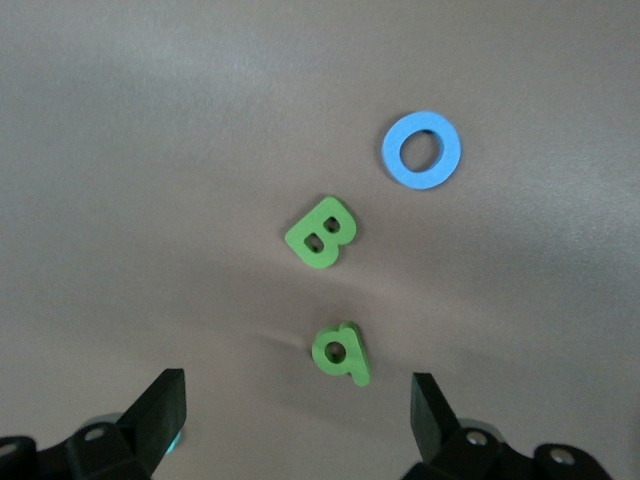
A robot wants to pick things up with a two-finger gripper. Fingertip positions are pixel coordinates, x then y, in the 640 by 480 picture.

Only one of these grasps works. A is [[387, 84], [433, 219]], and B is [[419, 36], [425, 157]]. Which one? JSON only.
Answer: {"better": "A", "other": "slips"}

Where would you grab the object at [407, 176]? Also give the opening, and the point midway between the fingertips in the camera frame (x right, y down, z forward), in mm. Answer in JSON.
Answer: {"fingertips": [[412, 87], [425, 209]], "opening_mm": 54, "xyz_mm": [43, -42, 172]}

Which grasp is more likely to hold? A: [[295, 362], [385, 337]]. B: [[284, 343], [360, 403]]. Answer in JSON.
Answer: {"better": "A", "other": "slips"}

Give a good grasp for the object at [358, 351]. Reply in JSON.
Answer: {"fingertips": [[297, 366], [386, 343]]}

